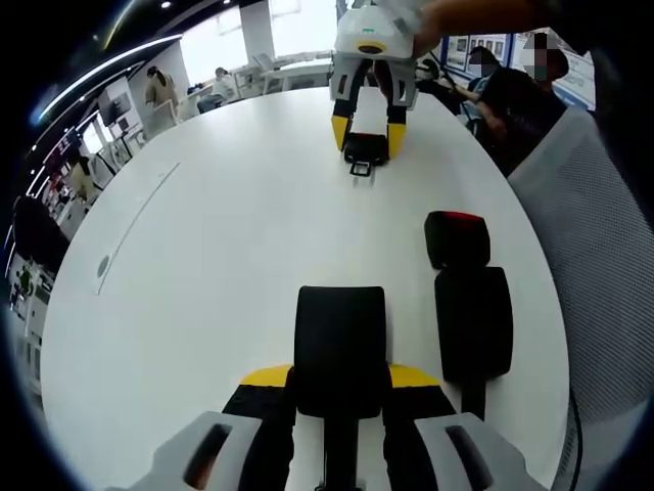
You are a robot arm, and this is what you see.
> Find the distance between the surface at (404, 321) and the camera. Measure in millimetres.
Roughly 143 mm.
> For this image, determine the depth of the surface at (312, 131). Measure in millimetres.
Roughly 304 mm.
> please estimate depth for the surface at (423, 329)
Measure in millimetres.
Roughly 138 mm.
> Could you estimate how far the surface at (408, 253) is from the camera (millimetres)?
Roughly 172 mm.
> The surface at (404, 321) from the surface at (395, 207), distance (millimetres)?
Roughly 112 mm.
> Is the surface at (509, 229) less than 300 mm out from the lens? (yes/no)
Yes.
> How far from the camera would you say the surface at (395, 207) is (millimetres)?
Roughly 201 mm.
